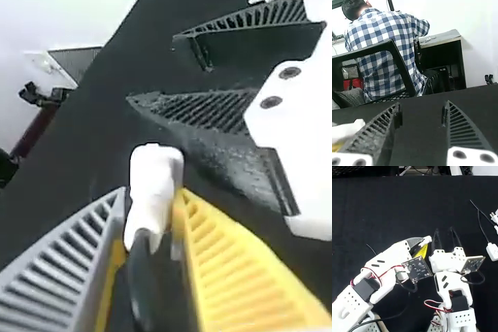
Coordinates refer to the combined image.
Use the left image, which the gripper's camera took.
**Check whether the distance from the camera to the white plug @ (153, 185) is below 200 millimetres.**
Yes.

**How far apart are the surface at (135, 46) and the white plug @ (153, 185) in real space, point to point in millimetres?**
Around 416 millimetres.

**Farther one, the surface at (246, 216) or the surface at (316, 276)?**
The surface at (246, 216).

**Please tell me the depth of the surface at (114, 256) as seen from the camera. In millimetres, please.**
Around 114 millimetres.

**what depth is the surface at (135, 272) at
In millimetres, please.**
Around 112 millimetres.

